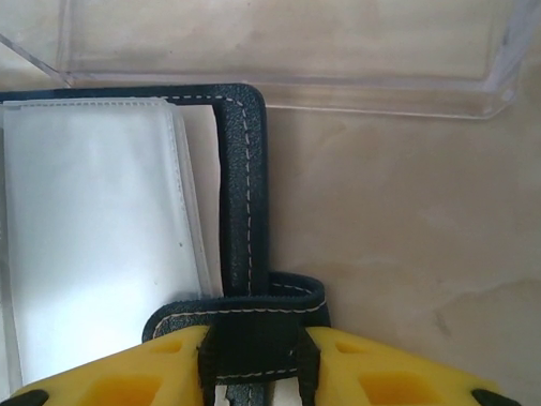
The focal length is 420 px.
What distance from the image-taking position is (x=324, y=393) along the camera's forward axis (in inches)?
3.00

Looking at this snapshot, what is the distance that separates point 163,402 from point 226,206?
0.134 ft

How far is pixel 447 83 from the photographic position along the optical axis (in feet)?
0.262

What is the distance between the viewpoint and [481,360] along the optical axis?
0.083m

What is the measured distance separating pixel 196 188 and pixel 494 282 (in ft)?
0.203

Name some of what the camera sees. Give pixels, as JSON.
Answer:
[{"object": "clear plastic box", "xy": [290, 44]}]

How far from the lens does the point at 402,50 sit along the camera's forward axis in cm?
8.2

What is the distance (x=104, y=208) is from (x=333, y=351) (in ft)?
0.198

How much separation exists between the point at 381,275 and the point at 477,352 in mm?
23

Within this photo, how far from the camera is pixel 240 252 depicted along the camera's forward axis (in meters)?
0.091

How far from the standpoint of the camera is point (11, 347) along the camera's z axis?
0.381 ft

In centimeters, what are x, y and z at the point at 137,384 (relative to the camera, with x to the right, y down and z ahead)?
(-2.2, 3.0, 7.1)

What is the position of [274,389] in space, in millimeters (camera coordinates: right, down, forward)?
(1, 43, 100)

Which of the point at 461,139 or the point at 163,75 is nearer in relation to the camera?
the point at 461,139

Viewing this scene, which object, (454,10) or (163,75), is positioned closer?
(454,10)

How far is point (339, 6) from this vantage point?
85mm

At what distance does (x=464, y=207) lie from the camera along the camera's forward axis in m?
0.081
